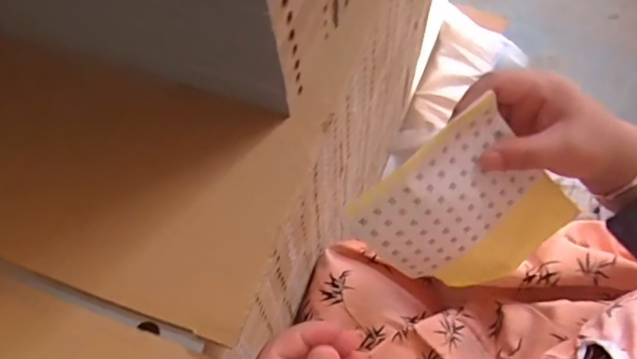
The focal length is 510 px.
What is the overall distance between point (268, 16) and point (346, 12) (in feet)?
0.428

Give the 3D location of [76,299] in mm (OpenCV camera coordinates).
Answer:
(-129, 64, 280)

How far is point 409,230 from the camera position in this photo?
1.129 ft

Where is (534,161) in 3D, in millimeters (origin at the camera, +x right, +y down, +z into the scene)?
(142, -12, 330)

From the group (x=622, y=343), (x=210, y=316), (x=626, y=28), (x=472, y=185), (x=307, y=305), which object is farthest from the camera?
(x=626, y=28)

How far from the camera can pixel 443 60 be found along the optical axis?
1.055 m

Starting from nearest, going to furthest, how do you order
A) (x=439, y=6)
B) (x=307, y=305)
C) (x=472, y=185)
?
(x=472, y=185) → (x=307, y=305) → (x=439, y=6)

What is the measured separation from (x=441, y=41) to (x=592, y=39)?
1.428ft

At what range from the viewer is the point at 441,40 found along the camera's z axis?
1.076 meters

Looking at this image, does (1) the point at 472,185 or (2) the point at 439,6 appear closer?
(1) the point at 472,185

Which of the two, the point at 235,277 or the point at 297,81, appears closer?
the point at 235,277

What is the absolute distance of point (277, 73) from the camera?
292 millimetres

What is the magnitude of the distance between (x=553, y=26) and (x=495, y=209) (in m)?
1.039

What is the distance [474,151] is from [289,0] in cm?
15.5

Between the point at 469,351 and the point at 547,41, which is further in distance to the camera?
the point at 547,41

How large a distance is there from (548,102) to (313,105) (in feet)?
0.501

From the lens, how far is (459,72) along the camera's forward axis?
1.045 metres

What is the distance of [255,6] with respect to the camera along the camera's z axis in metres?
0.251

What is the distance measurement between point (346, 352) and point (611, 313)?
0.181 m

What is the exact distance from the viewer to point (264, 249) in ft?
0.952

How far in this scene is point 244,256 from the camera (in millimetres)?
287

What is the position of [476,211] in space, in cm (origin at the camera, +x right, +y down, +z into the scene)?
(10.9, 2.2, 35.0)

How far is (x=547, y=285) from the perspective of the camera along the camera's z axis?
1.575ft
